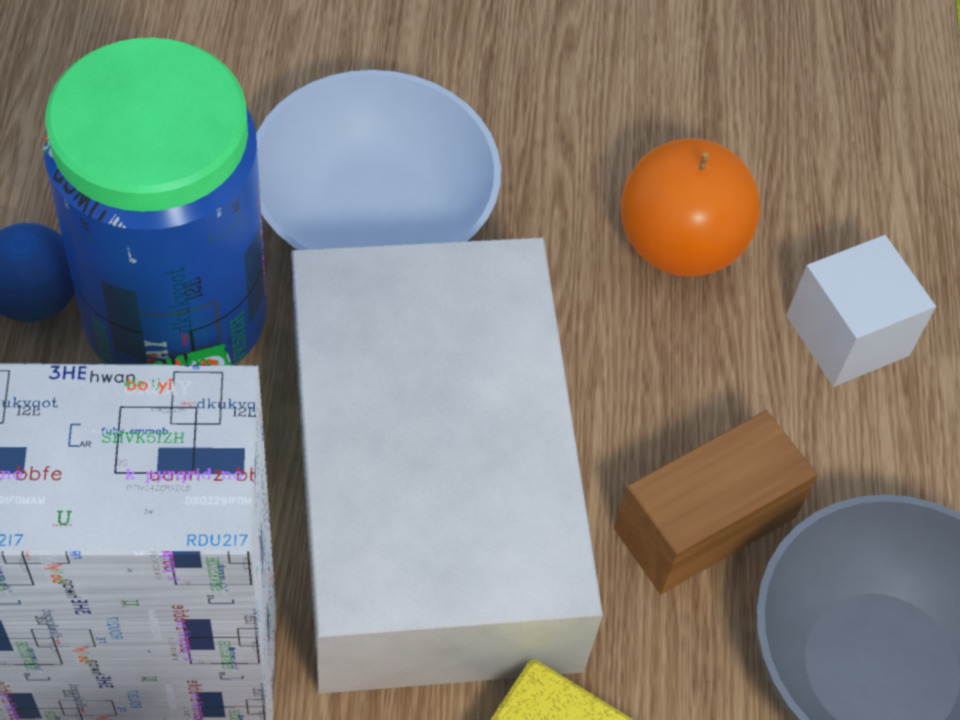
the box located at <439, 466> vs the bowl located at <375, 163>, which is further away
the bowl

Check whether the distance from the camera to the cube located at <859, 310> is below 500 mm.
no

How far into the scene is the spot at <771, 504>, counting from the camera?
703 mm

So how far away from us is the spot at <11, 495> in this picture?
511 mm

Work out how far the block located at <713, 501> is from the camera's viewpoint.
697 mm

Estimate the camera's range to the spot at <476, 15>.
874 mm

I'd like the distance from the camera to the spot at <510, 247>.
730 mm

